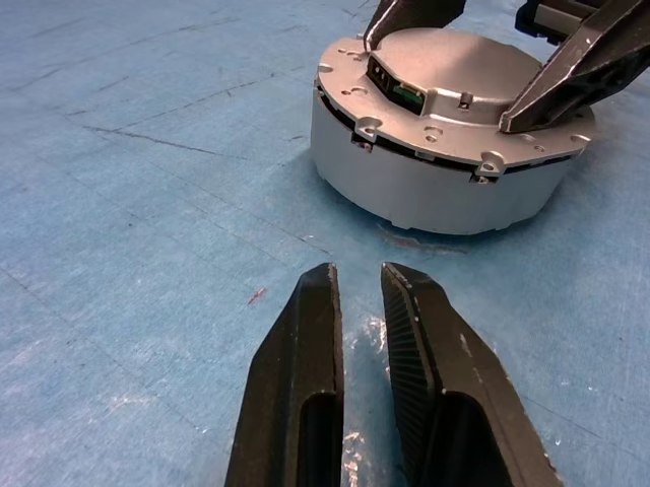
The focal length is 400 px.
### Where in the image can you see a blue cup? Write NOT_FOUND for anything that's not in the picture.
NOT_FOUND

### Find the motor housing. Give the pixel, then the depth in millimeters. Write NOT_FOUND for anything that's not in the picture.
(427, 189), 120 mm

